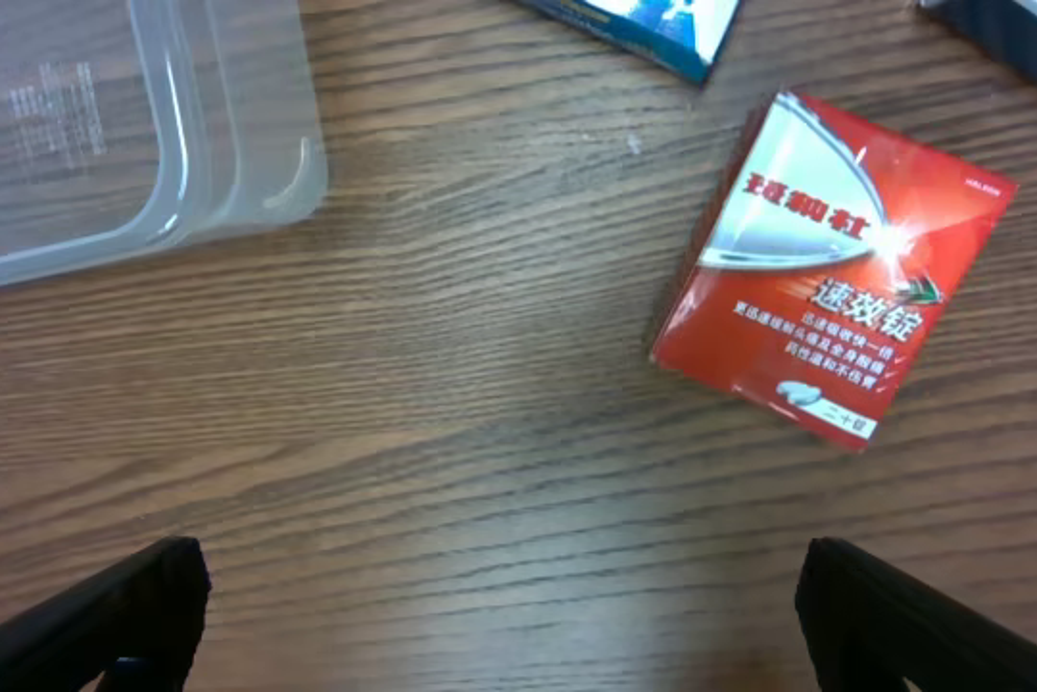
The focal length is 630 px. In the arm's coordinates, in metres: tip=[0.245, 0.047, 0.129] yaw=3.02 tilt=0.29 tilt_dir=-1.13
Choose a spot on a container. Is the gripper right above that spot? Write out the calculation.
Container: pixel (104, 125)
Where the gripper would land: (554, 369)
Error right in the picture ≈ -0.182 m
Error up in the picture ≈ 0.092 m
Picture right, in the arm's axes = (cos(yaw), sin(yaw)) = (cos(3.02), sin(3.02)) = (-0.993, 0.121)
Picture up, in the arm's axes = (-sin(yaw), cos(yaw)) = (-0.121, -0.993)
Move = error right * picture right + error up * picture up = -0.182 * (-0.993, 0.121) + 0.092 * (-0.121, -0.993) = (0.170, -0.113) m
Goal = tip + move = (0.245, 0.047) + (0.170, -0.113) = (0.415, -0.066) m
Distance to move = sqrt(0.170^2 + (-0.113)^2) = 0.204 m
Lined up (within 0.02 m)? 0.204 >= 0.02, so no
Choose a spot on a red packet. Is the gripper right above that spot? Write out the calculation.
Red packet: pixel (851, 220)
Where the gripper would land: (554, 369)
Error right in the picture ≈ 0.086 m
Error up in the picture ≈ 0.055 m
Picture right, in the arm's axes = (cos(yaw), sin(yaw)) = (cos(3.02), sin(3.02)) = (-0.993, 0.121)
Picture up, in the arm's axes = (-sin(yaw), cos(yaw)) = (-0.121, -0.993)
Move = error right * picture right + error up * picture up = 0.086 * (-0.993, 0.121) + 0.055 * (-0.121, -0.993) = (-0.092, -0.044) m
Goal = tip + move = (0.245, 0.047) + (-0.092, -0.044) = (0.153, 0.003) m
Distance to move = sqrt((-0.092)^2 + (-0.044)^2) = 0.102 m
Lined up (within 0.02 m)? 0.102 >= 0.02, so no
